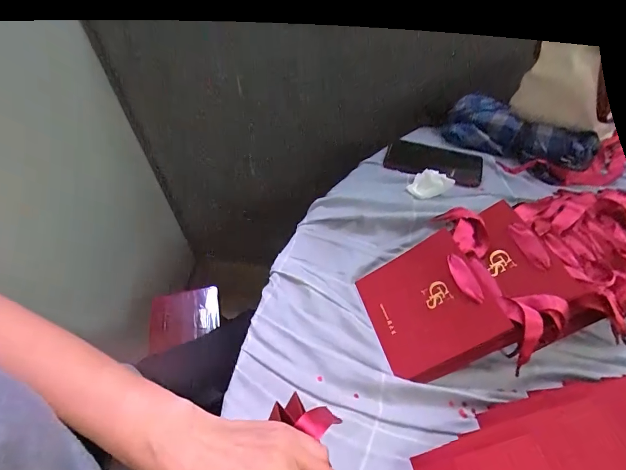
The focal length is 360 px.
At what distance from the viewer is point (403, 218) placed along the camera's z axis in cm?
53.7

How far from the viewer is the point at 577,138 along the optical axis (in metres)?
0.580

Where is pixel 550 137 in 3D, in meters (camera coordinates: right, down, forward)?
(0.393, -0.162, 0.594)

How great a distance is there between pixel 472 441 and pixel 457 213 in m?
0.257

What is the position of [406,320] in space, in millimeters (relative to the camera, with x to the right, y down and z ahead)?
(113, 103, 434)

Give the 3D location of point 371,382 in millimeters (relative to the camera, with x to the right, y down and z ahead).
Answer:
(66, 167, 405)

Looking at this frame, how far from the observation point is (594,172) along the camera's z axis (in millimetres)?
597

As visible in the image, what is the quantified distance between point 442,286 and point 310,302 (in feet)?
0.543

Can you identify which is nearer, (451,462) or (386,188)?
(451,462)

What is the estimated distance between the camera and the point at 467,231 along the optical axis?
17.47 inches

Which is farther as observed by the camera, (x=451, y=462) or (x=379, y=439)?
(x=379, y=439)

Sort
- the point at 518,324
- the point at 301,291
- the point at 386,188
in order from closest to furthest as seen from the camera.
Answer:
1. the point at 518,324
2. the point at 301,291
3. the point at 386,188

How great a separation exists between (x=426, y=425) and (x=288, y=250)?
11.10 inches

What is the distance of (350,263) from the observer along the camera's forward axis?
0.502 meters

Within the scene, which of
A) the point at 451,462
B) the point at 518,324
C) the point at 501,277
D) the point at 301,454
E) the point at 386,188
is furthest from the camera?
the point at 386,188

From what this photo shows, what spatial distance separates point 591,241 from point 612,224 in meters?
0.039

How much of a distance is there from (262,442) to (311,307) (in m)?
0.244

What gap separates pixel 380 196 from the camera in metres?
0.581

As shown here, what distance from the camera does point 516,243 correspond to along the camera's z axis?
42.8cm

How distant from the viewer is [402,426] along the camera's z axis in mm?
383

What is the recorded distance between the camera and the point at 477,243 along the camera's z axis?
0.439 meters

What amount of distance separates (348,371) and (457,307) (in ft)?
0.476
